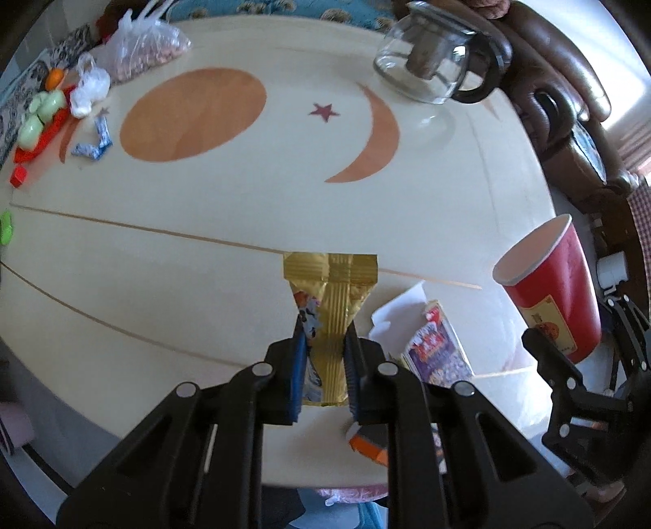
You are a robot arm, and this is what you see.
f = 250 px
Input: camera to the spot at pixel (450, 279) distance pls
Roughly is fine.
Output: 24 cm
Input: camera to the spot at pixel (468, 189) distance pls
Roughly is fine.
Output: 28 cm
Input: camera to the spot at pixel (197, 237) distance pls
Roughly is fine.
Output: 20 cm
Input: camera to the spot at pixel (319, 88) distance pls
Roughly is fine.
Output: 28 cm
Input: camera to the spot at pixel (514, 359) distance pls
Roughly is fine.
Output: 23 cm
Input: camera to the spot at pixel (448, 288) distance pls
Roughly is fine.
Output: 23 cm
